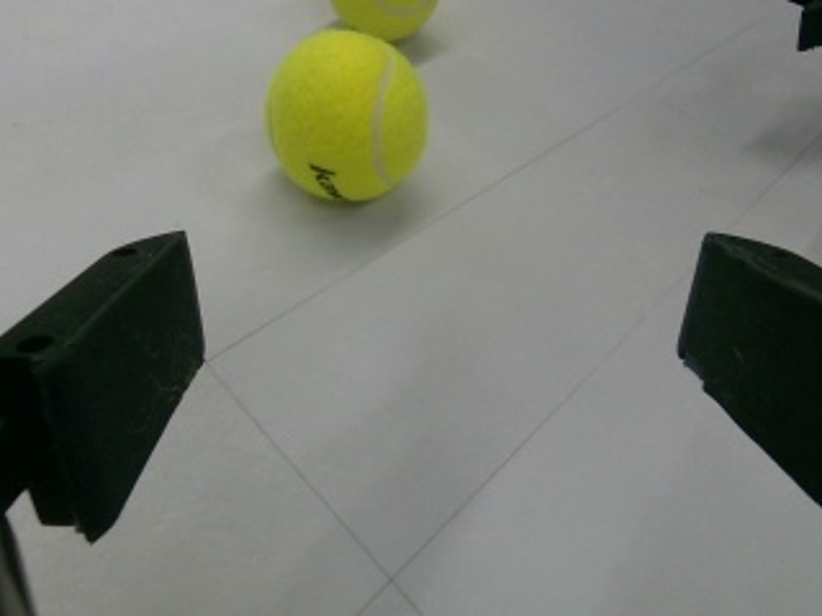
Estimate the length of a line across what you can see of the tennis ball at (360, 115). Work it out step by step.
Physical size ~ 6.1 cm
Endpoints: (265, 115), (425, 115)
Apparent size = 425 - 265 = 160 px
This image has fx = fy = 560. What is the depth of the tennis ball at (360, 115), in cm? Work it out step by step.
Depth = focal length * physical size / apparent size = 560 * 6.1 / 160 = 21.4 cm
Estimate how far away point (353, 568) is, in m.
0.154
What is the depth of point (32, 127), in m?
0.253
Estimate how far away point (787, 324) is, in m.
0.075
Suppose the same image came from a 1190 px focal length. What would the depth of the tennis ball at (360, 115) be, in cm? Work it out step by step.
Depth = focal length * physical size / apparent size = 1190 * 6.1 / 160 = 45.4 cm
